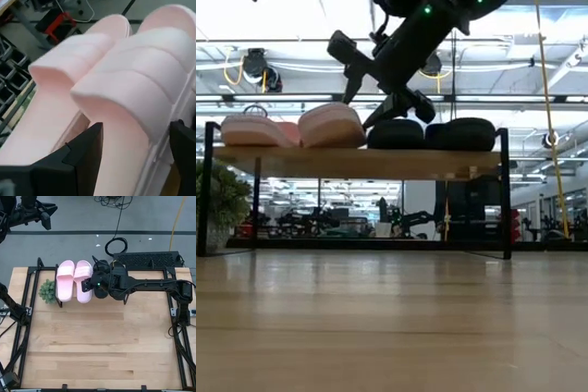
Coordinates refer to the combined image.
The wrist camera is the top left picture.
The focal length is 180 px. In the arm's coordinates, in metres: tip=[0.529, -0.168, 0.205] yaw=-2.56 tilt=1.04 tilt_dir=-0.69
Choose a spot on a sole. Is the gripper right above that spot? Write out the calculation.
Sole: at (160, 136)
Spot straight below the gripper: (143, 137)
Error right in the picture: about 0.012 m
Error up in the picture: about 0.000 m
Picture right, in the arm's axes = (cos(yaw), sin(yaw)) = (cos(-2.56), sin(-2.56)) = (-0.836, -0.549)
Picture up, in the arm's axes = (-sin(yaw), cos(yaw)) = (0.549, -0.836)
Move = error right * picture right + error up * picture up = 0.012 * (-0.836, -0.549) + 0.000 * (0.549, -0.836) = (-0.010, -0.007) m
New position = tip + move = (0.529, -0.168) + (-0.010, -0.007) = (0.519, -0.175) m
Length of the move = sqrt((-0.010)^2 + (-0.007)^2) = 0.012 m
Lined up (within 0.02 m)? 0.012 < 0.02, so yes
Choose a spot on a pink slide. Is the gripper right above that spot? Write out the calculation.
Pink slide: at (145, 81)
Spot straight below the gripper: (143, 137)
Error right in the picture: about 0.010 m
Error up in the picture: about 0.030 m
Picture right, in the arm's axes = (cos(yaw), sin(yaw)) = (cos(-2.56), sin(-2.56)) = (-0.836, -0.549)
Picture up, in the arm's axes = (-sin(yaw), cos(yaw)) = (0.549, -0.836)
Move = error right * picture right + error up * picture up = 0.010 * (-0.836, -0.549) + 0.030 * (0.549, -0.836) = (0.008, -0.031) m
New position = tip + move = (0.529, -0.168) + (0.008, -0.031) = (0.537, -0.199) m
Length of the move = sqrt(0.008^2 + (-0.031)^2) = 0.032 m
Lined up (within 0.02 m)? 0.032 >= 0.02, so no
